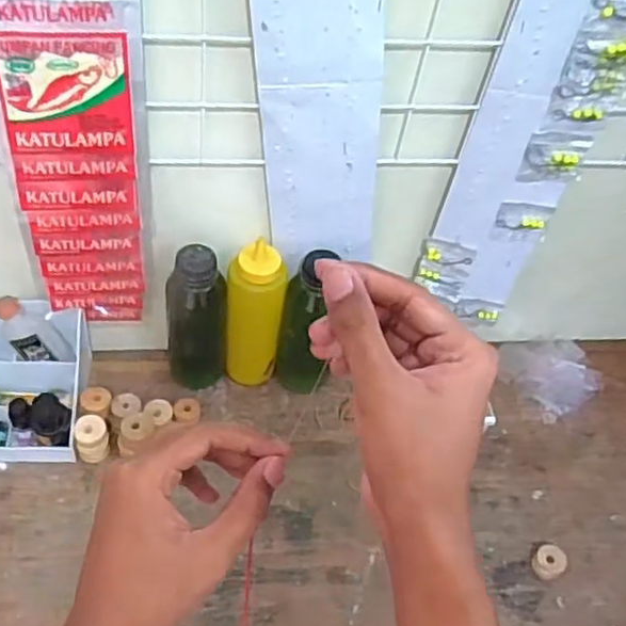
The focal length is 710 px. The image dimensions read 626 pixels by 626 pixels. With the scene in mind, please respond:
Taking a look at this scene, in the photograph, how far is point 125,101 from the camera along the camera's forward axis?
0.542 metres

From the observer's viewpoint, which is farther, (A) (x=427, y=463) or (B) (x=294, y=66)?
(B) (x=294, y=66)

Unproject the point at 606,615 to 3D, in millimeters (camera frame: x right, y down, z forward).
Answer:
(282, 293, 700)

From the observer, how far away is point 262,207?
68.0 cm

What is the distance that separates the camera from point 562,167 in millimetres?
633

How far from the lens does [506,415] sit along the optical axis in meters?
0.834

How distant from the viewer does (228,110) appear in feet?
1.961

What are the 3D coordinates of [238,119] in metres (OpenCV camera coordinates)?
(-0.065, -0.166, 0.610)

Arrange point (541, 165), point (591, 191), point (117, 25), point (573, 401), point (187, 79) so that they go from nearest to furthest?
point (117, 25), point (187, 79), point (541, 165), point (591, 191), point (573, 401)

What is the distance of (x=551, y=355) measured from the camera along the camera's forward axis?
874 mm

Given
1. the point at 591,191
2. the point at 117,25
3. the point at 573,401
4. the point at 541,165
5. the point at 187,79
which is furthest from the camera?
the point at 573,401

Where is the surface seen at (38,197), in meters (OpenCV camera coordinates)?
(-0.237, -0.099, 0.596)

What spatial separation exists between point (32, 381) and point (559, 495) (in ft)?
1.896

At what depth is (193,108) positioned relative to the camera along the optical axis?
0.593 metres

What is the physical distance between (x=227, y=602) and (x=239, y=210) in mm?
372

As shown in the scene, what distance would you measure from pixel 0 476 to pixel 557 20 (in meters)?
0.652

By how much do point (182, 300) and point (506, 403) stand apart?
1.304 feet

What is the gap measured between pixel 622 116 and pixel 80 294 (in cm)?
54.0

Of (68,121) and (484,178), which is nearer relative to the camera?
(68,121)

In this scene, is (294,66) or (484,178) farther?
(484,178)

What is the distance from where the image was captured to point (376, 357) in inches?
12.18

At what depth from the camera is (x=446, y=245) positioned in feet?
2.362

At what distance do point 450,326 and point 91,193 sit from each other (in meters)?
0.390
